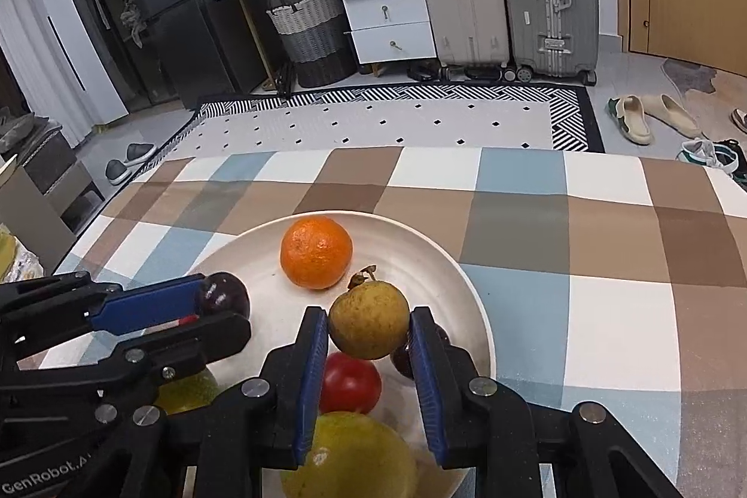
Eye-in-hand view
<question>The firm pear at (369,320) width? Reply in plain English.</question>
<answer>Side to side, the width of the firm pear at (369,320) is about 2.9cm.</answer>
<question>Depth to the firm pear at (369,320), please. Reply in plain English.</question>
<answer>The firm pear at (369,320) lies at roughly 11.4cm from the camera.</answer>
